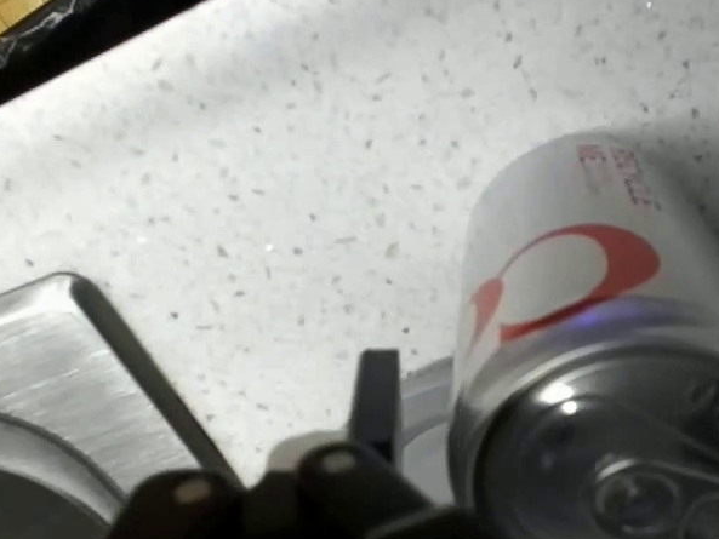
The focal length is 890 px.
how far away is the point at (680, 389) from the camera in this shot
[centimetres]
12.5 centimetres
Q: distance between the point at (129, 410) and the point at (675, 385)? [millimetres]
174 millimetres
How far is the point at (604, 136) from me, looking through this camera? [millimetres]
209 millimetres
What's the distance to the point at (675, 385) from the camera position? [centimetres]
12.5 centimetres
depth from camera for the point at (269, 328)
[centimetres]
24.3 centimetres
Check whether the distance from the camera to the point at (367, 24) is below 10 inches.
yes
